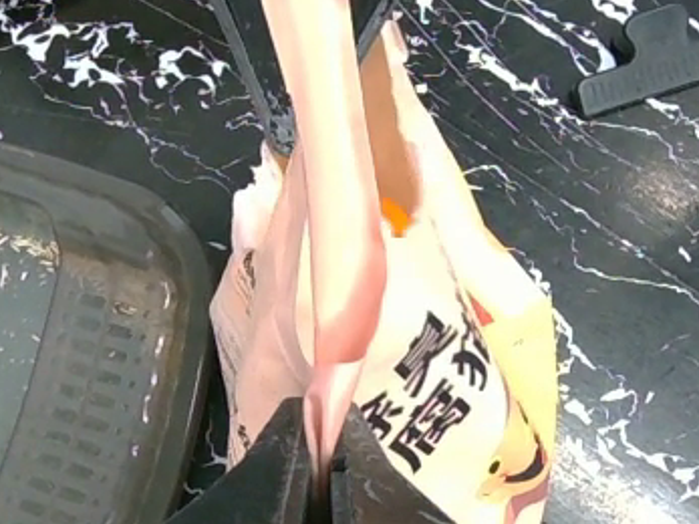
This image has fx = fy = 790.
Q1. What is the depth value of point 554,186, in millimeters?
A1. 426 mm

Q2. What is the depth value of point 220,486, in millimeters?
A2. 97 mm

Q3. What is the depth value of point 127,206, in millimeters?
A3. 344 mm

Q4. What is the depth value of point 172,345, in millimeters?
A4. 330 mm

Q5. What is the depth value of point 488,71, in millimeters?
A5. 449 mm

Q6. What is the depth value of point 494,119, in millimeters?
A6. 440 mm

